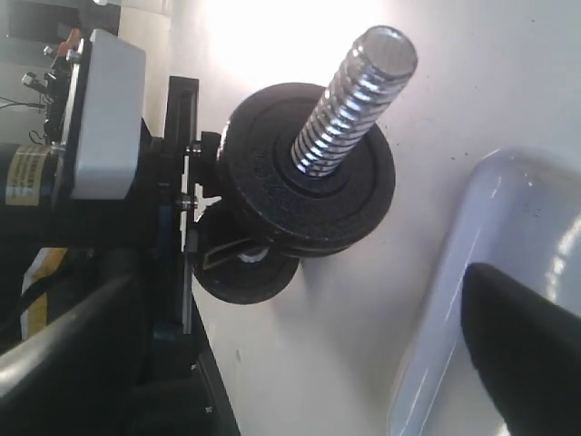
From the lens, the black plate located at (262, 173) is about 7.6 inches away.
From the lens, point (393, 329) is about 10.8 inches away.
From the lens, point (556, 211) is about 7.3 inches away.
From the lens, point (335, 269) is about 13.2 inches away.
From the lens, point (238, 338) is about 19.5 inches away.
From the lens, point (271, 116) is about 8.0 inches away.
